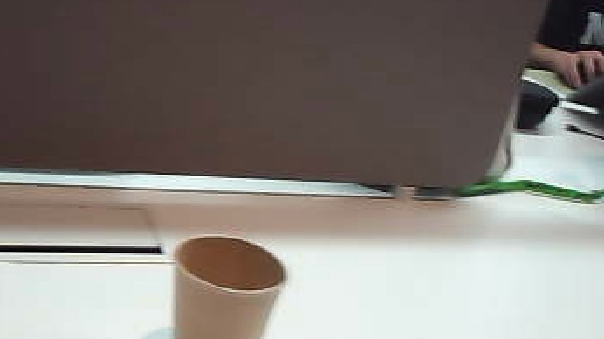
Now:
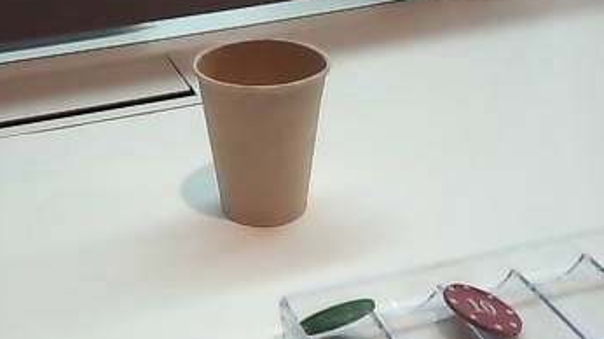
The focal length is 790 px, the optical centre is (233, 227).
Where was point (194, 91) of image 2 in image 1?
[164, 250]
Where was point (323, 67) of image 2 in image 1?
[283, 279]
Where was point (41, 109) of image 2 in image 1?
[20, 239]
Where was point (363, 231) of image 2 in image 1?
out of view
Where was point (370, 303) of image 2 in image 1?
out of view
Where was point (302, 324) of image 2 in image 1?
out of view
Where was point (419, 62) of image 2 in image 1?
[363, 263]
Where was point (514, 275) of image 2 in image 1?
out of view
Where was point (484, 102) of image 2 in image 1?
[412, 316]
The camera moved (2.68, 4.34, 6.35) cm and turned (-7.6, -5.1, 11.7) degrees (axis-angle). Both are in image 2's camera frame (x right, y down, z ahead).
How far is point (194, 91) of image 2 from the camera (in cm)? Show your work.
Match in image 1: (164, 250)
Lens distortion: small
Corrected for the turn = (164, 250) rotated by (7.6, 5.1, -11.7) degrees = (229, 152)
Disparity in y = 152 - 91 = 61 px
Pixels from centre = 152 - 227 = -75 px
Depth = (focal length * move down - pixels from centre * move ahead) / disparity = (790 * 4.34 - (-75) * 6.35) / 61 = (3428.6 - (-476.25)) / 61 = 3904.85 / 61 = 64.0 cm
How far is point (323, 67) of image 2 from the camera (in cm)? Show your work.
Match in image 1: (283, 279)
Lens distortion: small
Corrected for the turn = (283, 279) rotated by (7.6, 5.1, -11.7) degrees = (353, 156)
Disparity in y = 156 - 67 = 89 px
Pixels from centre = 156 - 227 = -71 px
Depth = (focal length * move down - pixels from centre * move ahead) / disparity = (790 * 4.34 - (-71) * 6.35) / 89 = (3428.6 - (-450.85)) / 89 = 3879.45 / 89 = 43.6 cm
